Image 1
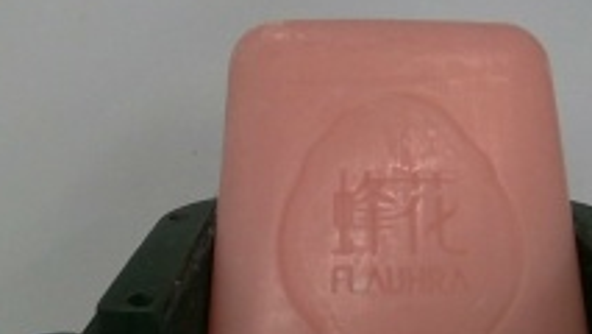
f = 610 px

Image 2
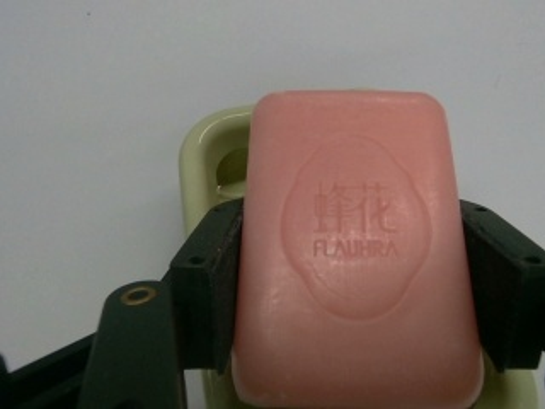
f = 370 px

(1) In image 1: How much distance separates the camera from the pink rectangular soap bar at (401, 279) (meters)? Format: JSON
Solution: {"result_m": 0.073}
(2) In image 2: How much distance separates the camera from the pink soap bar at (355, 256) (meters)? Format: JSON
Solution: {"result_m": 0.073}
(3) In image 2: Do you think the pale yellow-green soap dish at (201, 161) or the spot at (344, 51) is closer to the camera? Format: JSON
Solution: {"result": "pale yellow-green soap dish at (201, 161)"}
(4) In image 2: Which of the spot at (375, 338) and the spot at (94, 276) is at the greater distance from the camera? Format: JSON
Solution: {"result": "spot at (94, 276)"}
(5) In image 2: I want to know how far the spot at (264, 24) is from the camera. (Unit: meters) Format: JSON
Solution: {"result_m": 0.196}
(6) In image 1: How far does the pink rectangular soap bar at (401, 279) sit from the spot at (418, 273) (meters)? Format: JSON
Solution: {"result_m": 0.002}
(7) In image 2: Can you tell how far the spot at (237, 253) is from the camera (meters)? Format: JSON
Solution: {"result_m": 0.082}
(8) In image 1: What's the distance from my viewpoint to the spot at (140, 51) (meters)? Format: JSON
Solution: {"result_m": 0.183}
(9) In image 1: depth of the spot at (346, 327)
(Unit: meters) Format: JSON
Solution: {"result_m": 0.071}
